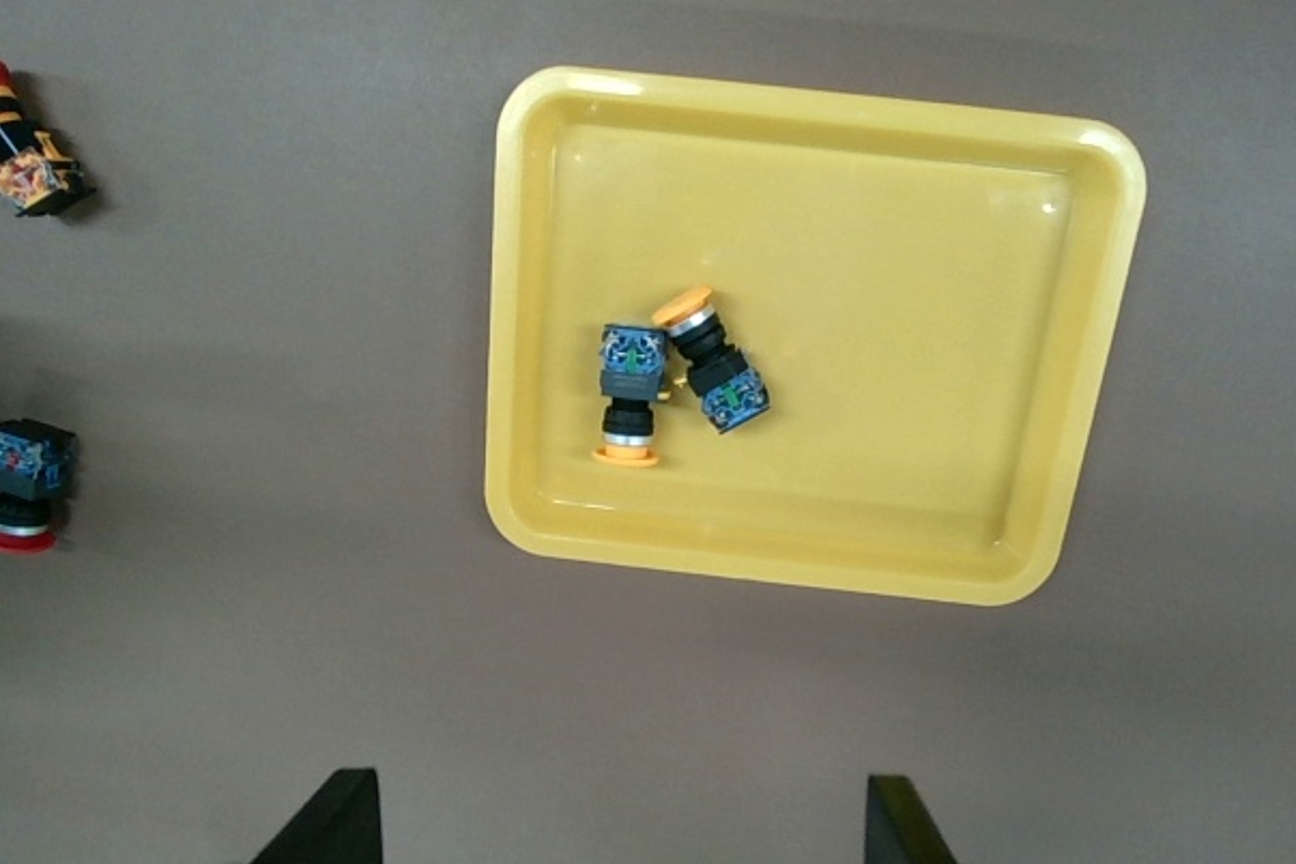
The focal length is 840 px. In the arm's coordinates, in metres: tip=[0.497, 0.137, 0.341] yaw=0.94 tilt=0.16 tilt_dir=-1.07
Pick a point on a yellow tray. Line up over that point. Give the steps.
Yellow tray: pixel (912, 263)
Where the gripper would land: (701, 444)
Error right in the picture: about 0.119 m
Error up in the picture: about 0.104 m
Picture right, in the arm's axes = (cos(yaw), sin(yaw)) = (cos(0.94), sin(0.94)) = (0.590, 0.808)
Picture up, in the arm's axes = (-sin(yaw), cos(yaw)) = (-0.808, 0.590)
Move = error right * picture right + error up * picture up = 0.119 * (0.590, 0.808) + 0.104 * (-0.808, 0.590) = (-0.014, 0.158) m
Goal = tip + move = (0.497, 0.137) + (-0.014, 0.158) = (0.483, 0.295) m
Length of the move = sqrt((-0.014)^2 + 0.158^2) = 0.159 m
Already lined up (within 0.02 m)? 0.159 >= 0.02, so no
